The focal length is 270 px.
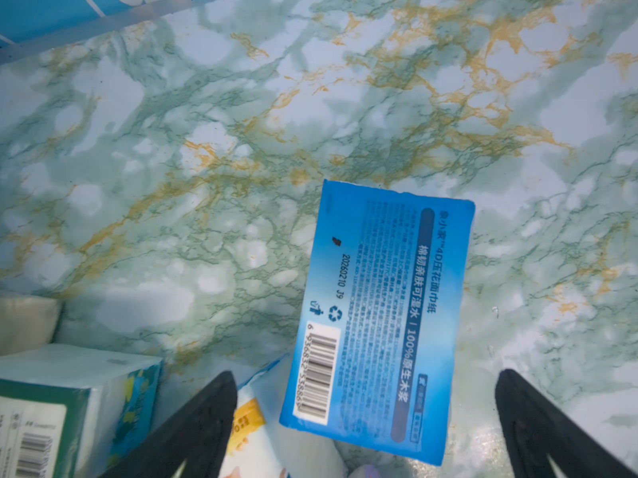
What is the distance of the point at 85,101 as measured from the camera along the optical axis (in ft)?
0.937

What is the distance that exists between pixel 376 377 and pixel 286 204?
14.6cm

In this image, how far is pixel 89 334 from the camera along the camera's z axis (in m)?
0.256

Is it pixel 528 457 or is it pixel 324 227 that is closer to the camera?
pixel 528 457

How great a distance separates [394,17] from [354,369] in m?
0.270

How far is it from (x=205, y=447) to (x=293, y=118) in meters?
0.219

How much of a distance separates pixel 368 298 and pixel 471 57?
0.216m

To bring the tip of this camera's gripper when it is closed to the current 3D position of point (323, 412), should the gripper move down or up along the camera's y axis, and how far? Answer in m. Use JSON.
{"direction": "down", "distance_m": 0.036}

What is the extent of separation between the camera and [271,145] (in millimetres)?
241

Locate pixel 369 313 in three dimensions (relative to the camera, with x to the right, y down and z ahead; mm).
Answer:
(28, 37, 140)

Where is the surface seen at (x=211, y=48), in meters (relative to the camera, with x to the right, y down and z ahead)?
(-0.098, -0.166, 0.264)

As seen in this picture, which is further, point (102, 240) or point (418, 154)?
point (102, 240)

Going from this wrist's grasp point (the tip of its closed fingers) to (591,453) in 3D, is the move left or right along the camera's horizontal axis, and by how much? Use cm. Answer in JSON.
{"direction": "right", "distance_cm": 4.6}

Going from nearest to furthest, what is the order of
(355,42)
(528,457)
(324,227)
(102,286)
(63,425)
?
(528,457), (324,227), (63,425), (355,42), (102,286)

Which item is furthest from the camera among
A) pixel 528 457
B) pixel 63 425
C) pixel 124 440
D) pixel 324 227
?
pixel 124 440

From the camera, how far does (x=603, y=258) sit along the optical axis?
17.4cm

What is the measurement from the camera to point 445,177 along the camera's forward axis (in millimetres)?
206

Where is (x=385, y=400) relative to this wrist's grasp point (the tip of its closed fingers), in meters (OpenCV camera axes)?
(0.019, 0.029, 0.041)

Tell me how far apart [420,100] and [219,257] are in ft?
0.694

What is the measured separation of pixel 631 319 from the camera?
166 mm

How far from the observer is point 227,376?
3.82 inches

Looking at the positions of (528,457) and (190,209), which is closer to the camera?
(528,457)

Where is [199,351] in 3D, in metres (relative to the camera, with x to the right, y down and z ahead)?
(-0.094, 0.086, 0.236)

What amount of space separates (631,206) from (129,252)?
0.413 metres

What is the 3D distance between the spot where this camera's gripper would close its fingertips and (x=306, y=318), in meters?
0.058

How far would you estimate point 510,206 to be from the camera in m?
0.193

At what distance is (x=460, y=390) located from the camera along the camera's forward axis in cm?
18.9
